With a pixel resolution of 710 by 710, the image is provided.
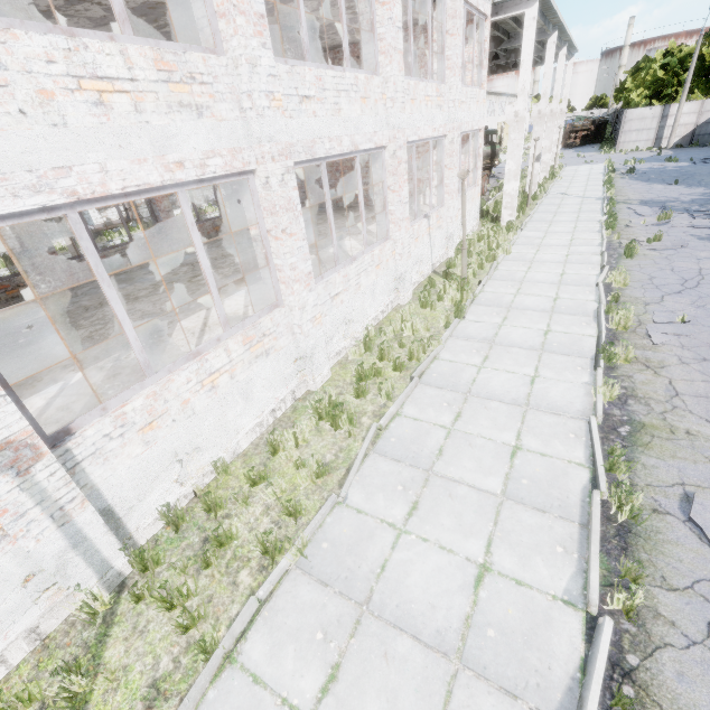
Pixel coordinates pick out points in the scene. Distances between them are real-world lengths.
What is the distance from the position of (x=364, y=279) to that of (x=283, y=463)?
479 centimetres

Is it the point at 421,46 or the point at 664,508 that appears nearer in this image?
the point at 664,508

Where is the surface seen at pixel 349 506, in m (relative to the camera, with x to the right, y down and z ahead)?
(-0.07, 2.08, 4.94)

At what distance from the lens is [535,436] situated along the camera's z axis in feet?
18.5

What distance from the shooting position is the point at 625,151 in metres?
35.4

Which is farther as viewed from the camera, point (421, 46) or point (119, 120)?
point (421, 46)

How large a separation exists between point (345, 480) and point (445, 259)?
10.7 m

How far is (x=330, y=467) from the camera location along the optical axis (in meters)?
5.57

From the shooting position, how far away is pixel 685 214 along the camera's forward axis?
15095mm

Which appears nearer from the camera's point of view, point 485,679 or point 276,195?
point 485,679

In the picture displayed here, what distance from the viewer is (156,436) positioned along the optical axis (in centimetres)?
469

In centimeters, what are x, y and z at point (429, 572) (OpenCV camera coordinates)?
(85, 247, 408)

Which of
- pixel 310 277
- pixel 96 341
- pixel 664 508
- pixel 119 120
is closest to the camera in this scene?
pixel 119 120

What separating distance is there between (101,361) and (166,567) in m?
4.37

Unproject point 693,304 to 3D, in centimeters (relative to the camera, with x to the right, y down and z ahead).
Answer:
(812, -123, 859)

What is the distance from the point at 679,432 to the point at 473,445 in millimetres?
3023

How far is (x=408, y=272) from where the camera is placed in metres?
10.4

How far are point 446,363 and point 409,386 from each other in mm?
1281

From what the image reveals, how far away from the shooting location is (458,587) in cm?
392

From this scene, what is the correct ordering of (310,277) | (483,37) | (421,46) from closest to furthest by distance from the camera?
(310,277) → (483,37) → (421,46)

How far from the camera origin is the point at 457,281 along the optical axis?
10515 mm

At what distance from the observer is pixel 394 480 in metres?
5.22

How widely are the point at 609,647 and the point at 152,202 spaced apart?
17.2m
